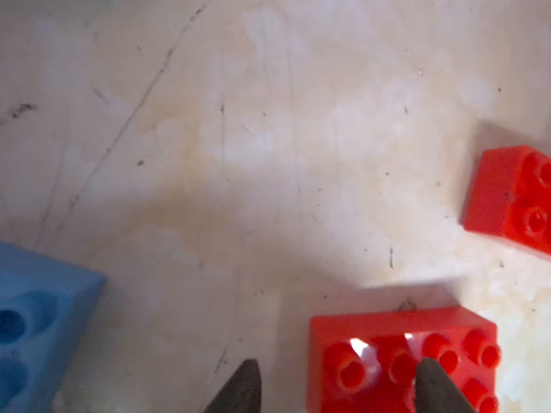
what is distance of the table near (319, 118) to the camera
4.1 inches
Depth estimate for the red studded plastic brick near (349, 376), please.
3.6 inches
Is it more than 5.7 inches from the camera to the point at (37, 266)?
no
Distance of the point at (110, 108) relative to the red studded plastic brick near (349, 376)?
3.9 inches
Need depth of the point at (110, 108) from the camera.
3.9 inches
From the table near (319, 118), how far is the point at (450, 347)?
3.2 inches
